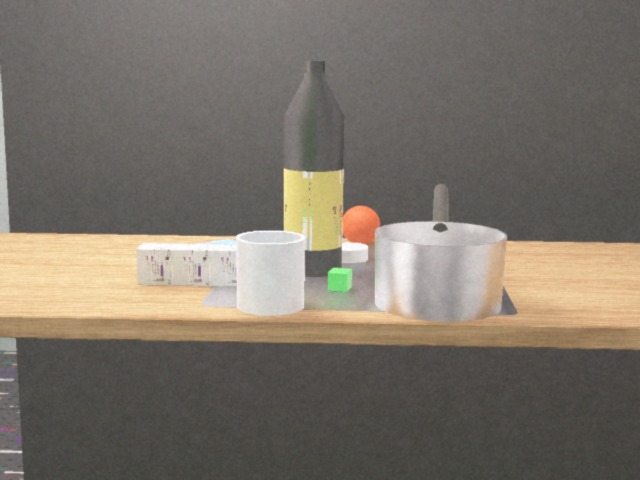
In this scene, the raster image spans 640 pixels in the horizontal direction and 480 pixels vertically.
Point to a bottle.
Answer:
(315, 171)

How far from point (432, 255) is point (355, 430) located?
971mm

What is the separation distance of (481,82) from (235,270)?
80.1 cm

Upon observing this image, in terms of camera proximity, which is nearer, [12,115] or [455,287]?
[455,287]

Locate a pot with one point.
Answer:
(439, 269)

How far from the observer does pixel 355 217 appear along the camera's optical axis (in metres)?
1.543

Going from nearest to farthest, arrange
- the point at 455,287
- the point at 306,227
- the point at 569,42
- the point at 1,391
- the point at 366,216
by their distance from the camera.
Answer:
the point at 455,287 < the point at 306,227 < the point at 366,216 < the point at 569,42 < the point at 1,391

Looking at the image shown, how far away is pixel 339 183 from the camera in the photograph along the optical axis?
133.7 centimetres

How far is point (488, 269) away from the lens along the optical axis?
1.128m

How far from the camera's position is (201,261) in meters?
1.274

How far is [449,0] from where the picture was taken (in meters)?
1.809

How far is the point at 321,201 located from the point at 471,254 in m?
0.289

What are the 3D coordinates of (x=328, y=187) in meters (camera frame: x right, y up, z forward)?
(0.012, 0.076, 1.322)

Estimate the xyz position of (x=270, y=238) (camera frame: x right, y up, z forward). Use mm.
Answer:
(-65, 2, 1207)

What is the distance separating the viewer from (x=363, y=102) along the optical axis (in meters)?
1.852

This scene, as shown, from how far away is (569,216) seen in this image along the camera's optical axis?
6.191 ft

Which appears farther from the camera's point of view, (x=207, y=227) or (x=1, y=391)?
(x=1, y=391)

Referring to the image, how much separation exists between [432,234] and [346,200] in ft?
2.089

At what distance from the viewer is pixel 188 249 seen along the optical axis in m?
1.272
